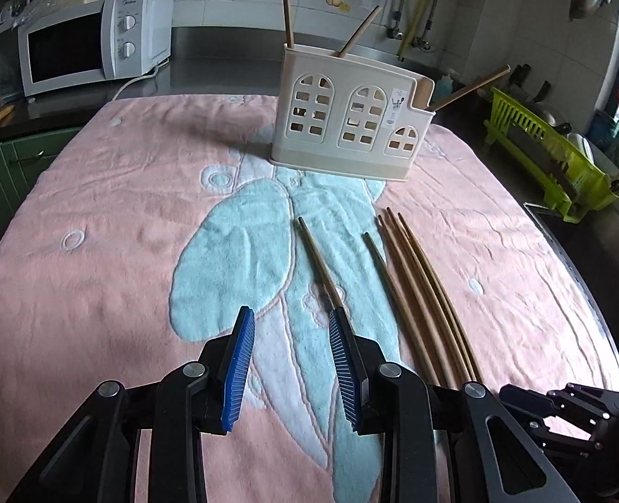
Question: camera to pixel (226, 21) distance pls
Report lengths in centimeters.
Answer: Maybe 74.5 cm.

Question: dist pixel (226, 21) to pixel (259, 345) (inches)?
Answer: Around 41.9 in, point to point.

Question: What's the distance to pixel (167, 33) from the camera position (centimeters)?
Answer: The camera is 63.4 cm from pixel (167, 33).

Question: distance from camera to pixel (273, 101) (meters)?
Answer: Around 0.502 m.

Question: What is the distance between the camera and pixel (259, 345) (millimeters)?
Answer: It's roughly 189 mm from the lens.

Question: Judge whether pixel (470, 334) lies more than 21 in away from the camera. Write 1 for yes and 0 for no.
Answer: 0

